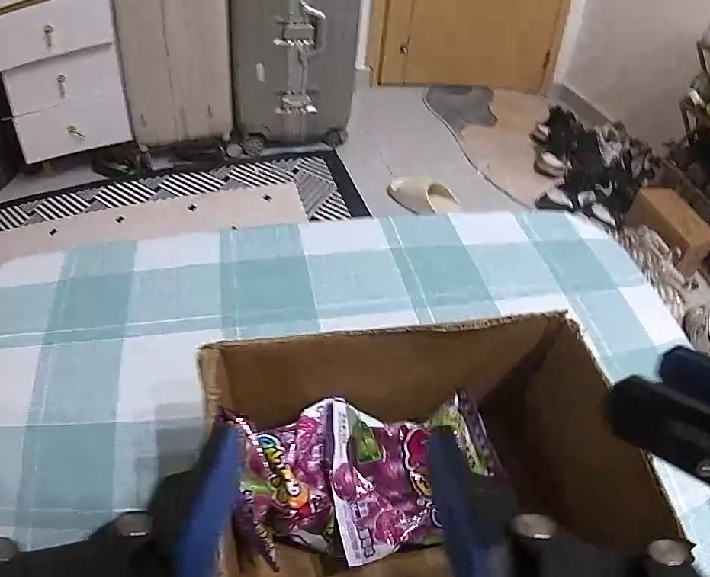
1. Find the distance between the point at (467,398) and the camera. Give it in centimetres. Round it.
28 cm.
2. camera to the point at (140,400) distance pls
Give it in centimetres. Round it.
30 cm.
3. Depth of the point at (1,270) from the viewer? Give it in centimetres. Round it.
37 cm.
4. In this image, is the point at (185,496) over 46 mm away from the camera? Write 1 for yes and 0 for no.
1
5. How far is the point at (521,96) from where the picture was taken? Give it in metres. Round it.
2.17 m.
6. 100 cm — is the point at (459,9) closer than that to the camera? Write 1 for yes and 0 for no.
0
